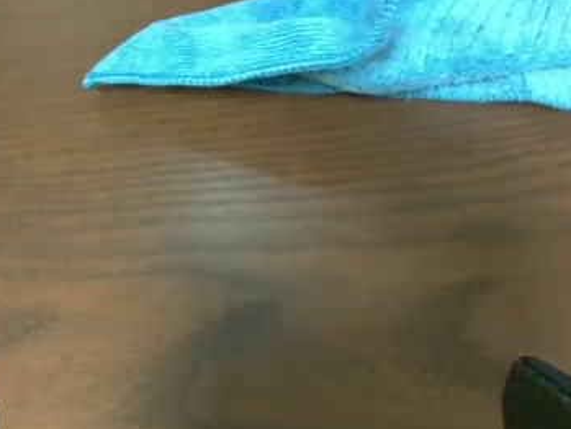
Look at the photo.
Going by depth from the camera, is pixel (485,343) the nearer one relative to pixel (82,15)? Answer yes or no. -> yes
What's the depth of pixel (488,208) in this frame in centimeters? No need to be exact. Just the number. -> 21
Quick one: depth of pixel (493,372) in centimeters? No need to be exact. Just the number. -> 18
Has pixel (472,151) got more than 14 centimetres of space between it and the camera? Answer yes or no. -> yes
How far off is pixel (156,249) from whoever took this picture in centimeters? No need to be exact. Just the number. -> 20
Estimate how far from the lens pixel (313,171) is. Use centimeters. No need to be exact. Just the number. -> 21
Roughly how far is pixel (313,171) from pixel (485,343) in the actual scene in centimeters? No need to be exact. Just the number. -> 9
